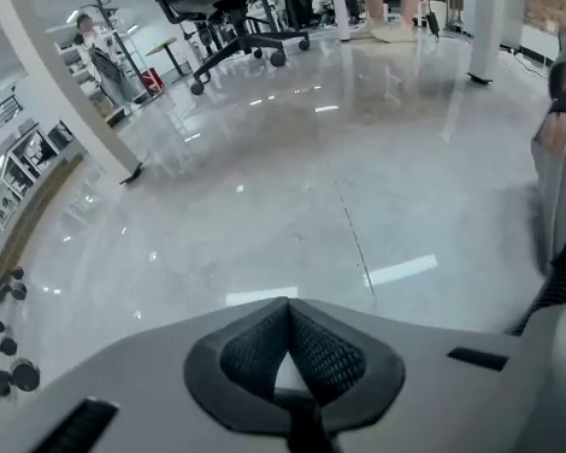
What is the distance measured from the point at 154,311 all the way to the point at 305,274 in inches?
5.91

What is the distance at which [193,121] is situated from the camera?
43.5cm

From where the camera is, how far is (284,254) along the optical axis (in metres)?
0.149

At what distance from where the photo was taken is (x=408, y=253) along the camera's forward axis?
0.394 ft

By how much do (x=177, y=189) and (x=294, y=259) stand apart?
0.708 ft

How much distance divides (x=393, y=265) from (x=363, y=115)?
230 mm

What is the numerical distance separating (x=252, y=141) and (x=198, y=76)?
70.3 centimetres

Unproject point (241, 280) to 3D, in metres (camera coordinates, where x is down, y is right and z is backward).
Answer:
(0.045, -0.034, -0.147)

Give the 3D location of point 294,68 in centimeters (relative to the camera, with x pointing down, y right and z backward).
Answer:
(-55.5, 4.0, -50.4)

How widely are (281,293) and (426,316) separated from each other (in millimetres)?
102

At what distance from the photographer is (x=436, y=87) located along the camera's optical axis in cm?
23.8

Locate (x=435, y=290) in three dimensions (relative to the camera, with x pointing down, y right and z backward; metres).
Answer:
(0.046, 0.104, -0.101)

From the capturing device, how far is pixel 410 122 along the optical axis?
19.8 cm

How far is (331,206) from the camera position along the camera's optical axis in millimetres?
161

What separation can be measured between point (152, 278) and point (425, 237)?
0.863ft

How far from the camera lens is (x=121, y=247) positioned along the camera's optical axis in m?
0.220

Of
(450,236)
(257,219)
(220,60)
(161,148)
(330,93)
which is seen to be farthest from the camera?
(220,60)

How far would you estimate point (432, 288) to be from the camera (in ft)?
0.335

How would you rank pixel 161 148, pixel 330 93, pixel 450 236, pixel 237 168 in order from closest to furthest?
pixel 450 236
pixel 237 168
pixel 330 93
pixel 161 148

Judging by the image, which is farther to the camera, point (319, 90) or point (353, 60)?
point (353, 60)

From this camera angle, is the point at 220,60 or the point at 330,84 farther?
the point at 220,60

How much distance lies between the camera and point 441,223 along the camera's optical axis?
0.122m

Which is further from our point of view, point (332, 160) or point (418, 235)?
point (332, 160)
